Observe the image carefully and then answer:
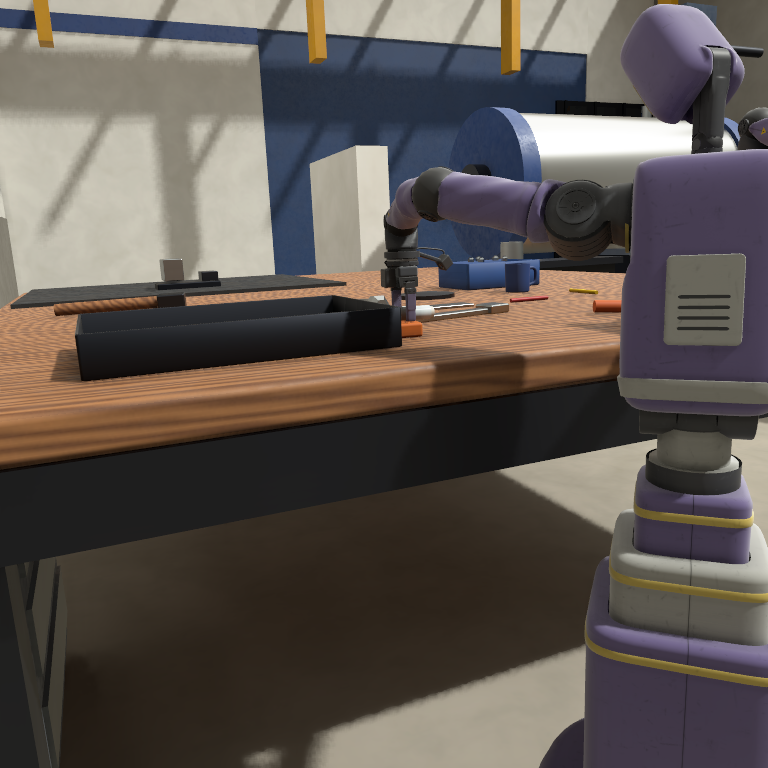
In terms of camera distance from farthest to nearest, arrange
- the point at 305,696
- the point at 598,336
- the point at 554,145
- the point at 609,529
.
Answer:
1. the point at 554,145
2. the point at 609,529
3. the point at 305,696
4. the point at 598,336

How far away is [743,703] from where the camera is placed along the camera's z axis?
0.847 m

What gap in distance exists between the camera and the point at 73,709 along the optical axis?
1577mm

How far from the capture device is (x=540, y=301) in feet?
6.118

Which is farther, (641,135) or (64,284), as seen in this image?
(64,284)

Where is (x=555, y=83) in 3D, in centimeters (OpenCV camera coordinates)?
(243.9, -427.4, 967.0)

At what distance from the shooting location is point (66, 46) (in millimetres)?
7246

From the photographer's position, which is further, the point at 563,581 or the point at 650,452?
the point at 563,581

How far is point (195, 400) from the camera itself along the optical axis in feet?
2.948

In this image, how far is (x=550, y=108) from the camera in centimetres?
970.9

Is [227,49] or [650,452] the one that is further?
[227,49]

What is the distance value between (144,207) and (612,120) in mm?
5507

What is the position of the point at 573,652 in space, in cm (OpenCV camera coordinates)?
(47.6, 67.5, 170.9)

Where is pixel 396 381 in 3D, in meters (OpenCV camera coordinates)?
(0.019, -0.004, 1.009)

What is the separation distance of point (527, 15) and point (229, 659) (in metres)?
9.772

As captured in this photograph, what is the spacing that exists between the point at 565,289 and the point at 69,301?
1.737 meters

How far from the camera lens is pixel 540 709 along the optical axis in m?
1.511

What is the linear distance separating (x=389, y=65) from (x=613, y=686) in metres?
8.968

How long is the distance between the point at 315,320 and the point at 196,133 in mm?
7627

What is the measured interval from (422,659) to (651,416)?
1070 mm

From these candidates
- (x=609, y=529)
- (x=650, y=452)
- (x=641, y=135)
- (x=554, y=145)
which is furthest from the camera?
(x=641, y=135)

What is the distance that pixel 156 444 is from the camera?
2.925 feet

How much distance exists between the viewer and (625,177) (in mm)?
4132
